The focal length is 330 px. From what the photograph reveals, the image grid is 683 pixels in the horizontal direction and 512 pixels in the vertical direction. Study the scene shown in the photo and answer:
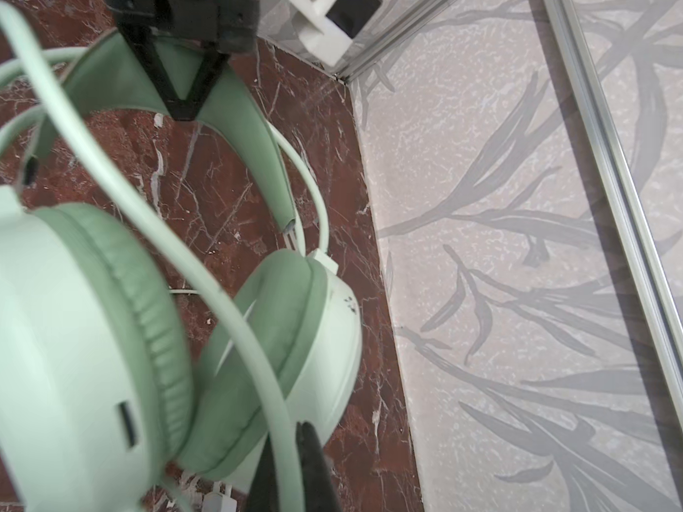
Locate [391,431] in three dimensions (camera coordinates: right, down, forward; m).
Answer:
(0.084, 0.302, 0.647)

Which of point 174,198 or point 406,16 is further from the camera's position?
point 406,16

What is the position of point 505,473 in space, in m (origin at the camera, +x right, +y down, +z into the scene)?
(0.271, 0.346, 0.635)

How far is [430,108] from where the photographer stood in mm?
728

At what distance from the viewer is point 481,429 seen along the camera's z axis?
659 millimetres

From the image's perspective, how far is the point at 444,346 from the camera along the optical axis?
27.58 inches

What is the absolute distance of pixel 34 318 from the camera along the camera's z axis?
7.3 cm

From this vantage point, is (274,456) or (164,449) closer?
(274,456)

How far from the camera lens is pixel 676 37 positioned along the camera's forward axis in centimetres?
52.2

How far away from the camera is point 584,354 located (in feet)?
1.89

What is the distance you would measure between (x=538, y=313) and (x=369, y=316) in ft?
0.90

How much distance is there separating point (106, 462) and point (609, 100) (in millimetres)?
710

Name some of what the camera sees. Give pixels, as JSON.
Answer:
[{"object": "mint cable", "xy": [133, 202]}]

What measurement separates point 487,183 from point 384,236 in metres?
0.23

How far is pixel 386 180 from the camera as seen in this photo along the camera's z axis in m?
0.79

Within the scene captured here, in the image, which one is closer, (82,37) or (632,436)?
(82,37)

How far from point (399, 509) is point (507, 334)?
34.2 centimetres

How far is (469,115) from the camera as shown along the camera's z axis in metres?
0.68
